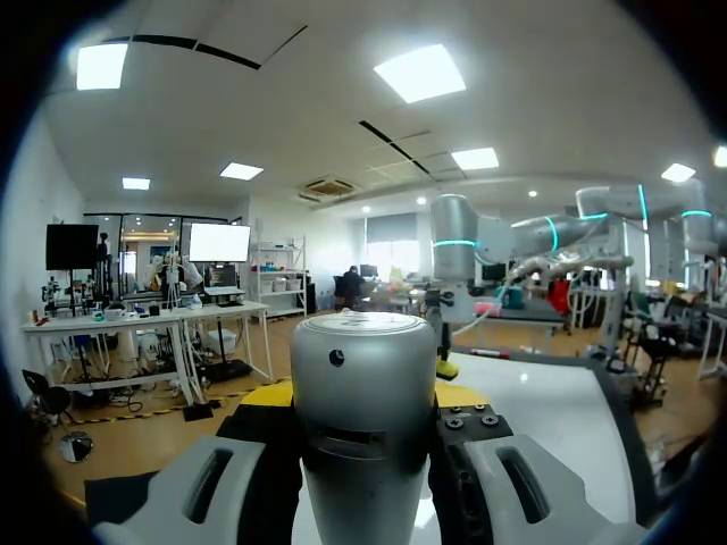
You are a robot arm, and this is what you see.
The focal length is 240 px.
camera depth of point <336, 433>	7.2 cm
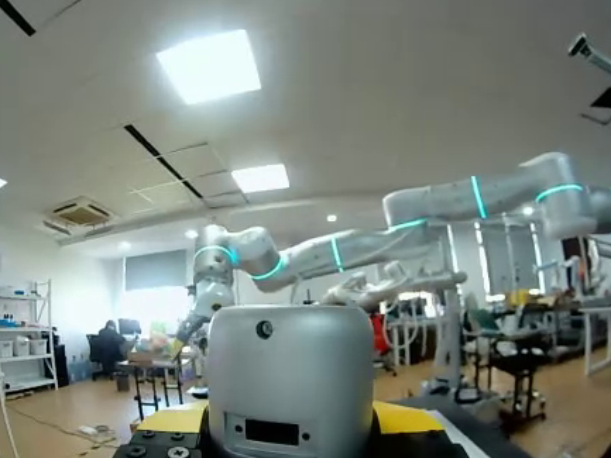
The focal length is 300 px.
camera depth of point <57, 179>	244.9 cm
